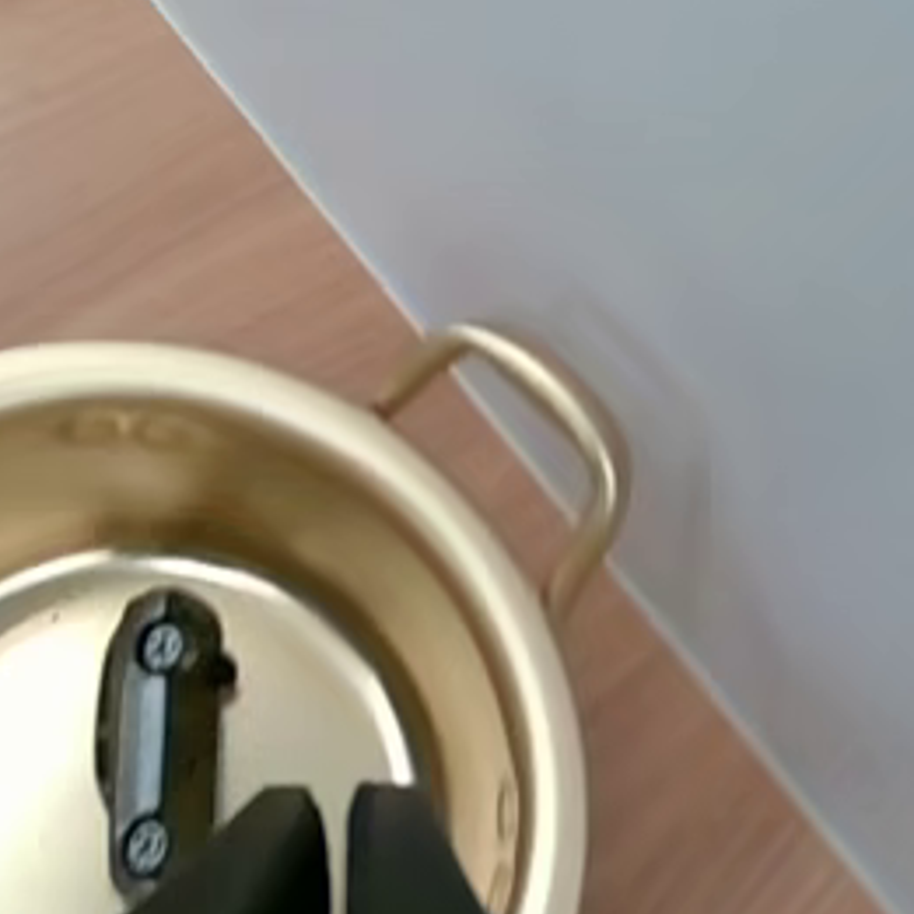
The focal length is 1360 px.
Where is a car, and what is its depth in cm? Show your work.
Location: (155, 744)
Endpoints: (97, 738), (221, 755)
Size in the image = √((221 − 97)² + (755 − 738)²) = 125 px
Real size ≈ 2.6 cm
Distance = focal length × real size / size in the image = 1360 × 2.6 / 125 = 28.3 cm
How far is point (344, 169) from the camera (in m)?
0.331
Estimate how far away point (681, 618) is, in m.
0.320
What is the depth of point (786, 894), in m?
0.314
